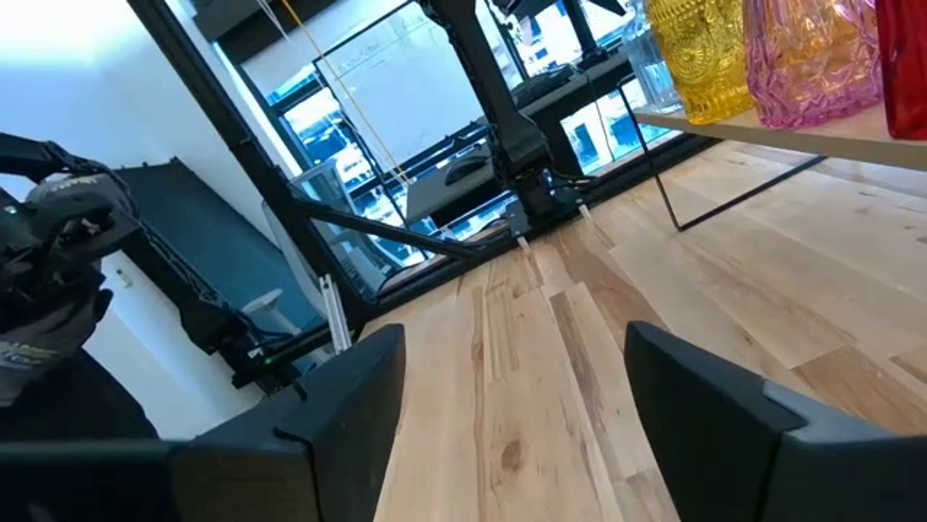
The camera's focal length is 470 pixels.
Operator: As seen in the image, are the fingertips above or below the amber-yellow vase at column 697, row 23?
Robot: Below
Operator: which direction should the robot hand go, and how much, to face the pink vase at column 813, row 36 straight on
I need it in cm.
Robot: Right: 15.1 centimetres / up: 7.8 centimetres
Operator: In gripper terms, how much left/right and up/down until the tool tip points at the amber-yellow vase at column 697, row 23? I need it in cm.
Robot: Right: 13.8 centimetres / up: 9.5 centimetres
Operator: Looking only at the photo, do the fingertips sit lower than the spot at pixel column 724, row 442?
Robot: No
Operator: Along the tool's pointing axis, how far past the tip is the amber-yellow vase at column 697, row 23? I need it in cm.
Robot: ~25.0 centimetres
